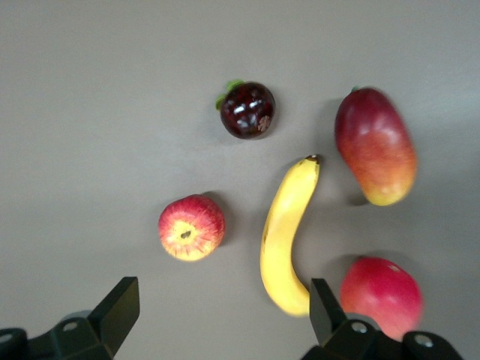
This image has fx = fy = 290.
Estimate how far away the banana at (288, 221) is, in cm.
33.2
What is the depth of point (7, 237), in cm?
41.5
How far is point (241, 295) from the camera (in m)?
0.372
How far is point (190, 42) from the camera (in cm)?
34.5
